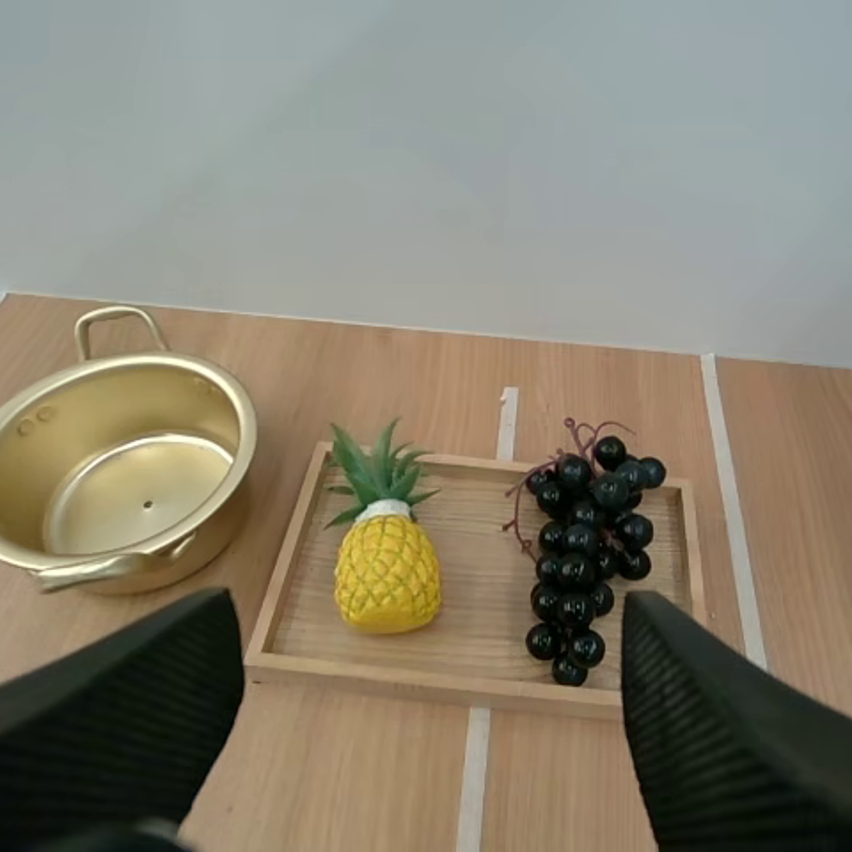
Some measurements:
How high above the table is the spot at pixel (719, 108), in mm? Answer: ~208 mm
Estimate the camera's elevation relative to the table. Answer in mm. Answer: ~405 mm
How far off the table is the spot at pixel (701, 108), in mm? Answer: ~207 mm
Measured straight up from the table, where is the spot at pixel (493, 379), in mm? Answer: ~0 mm
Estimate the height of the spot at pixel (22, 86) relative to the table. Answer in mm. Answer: ~185 mm
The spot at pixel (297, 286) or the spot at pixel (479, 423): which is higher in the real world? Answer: The spot at pixel (297, 286)
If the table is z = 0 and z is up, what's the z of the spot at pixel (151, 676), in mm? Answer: ~314 mm
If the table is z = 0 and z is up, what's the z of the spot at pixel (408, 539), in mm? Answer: ~61 mm
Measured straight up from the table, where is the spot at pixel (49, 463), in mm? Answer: ~37 mm
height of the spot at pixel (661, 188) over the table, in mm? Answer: ~150 mm
